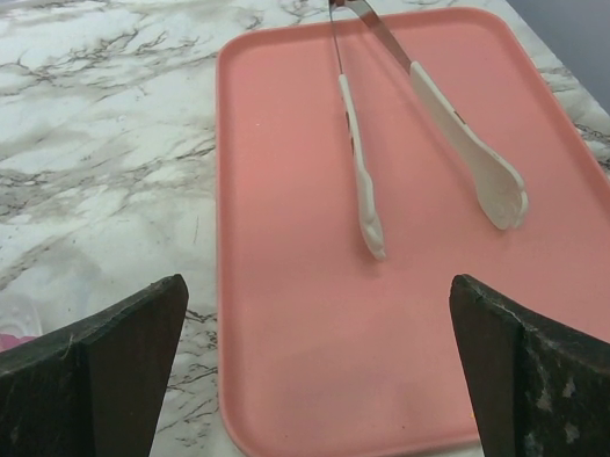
Which of these is closer to the viewer: point (162,193) or point (71,109)?
point (162,193)

Depth reading at point (582,200)? Give it in millimeters. Digits only.
255

How much further from the camera does point (146,265) appear to be than point (459,303)? Give it in millimeters. Digits only.
123

What's the distance to point (109,274) from the camera position? Give it in millimeters. Digits only.
255

